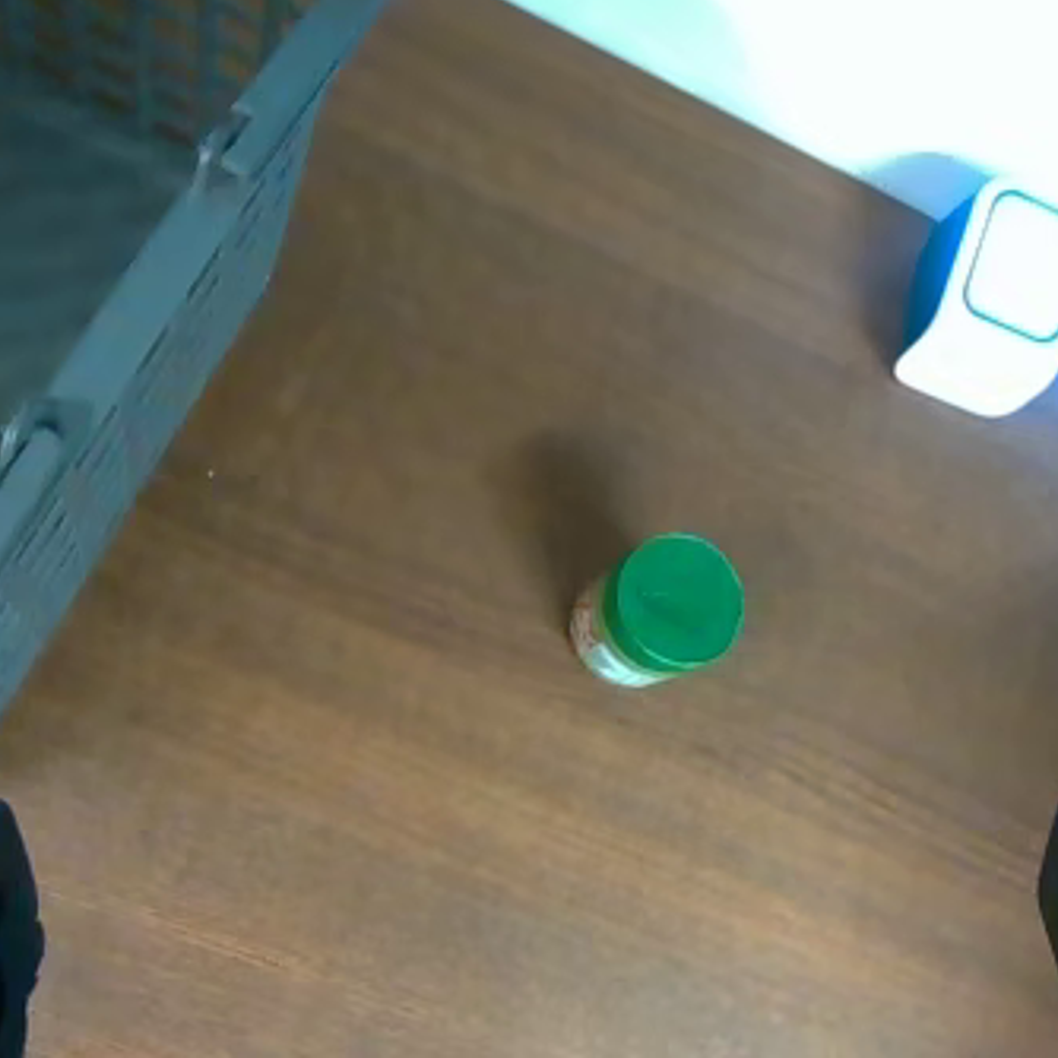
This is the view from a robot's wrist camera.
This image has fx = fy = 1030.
(1) Tell me if the jar would slide into a 4 cm opening without touching the sides. (yes/no)
Solution: No
(2) Distance of the jar from the lens? No need to be exact.
Solution: Approx. 49 cm
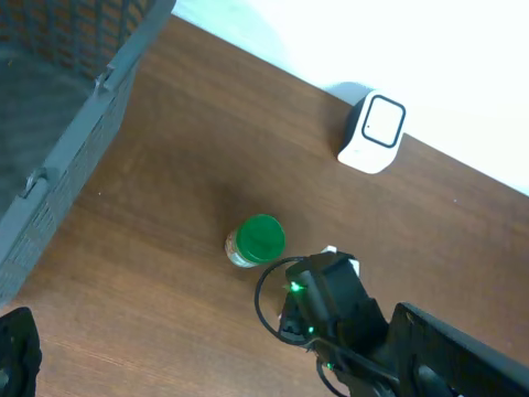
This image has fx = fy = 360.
(3) Tell me if the white barcode scanner would slide into a 20 cm opening without touching the sides. (yes/no)
Solution: Yes
(4) Distance of the jar from the lens? No need to be exact.
Solution: Approx. 50 cm
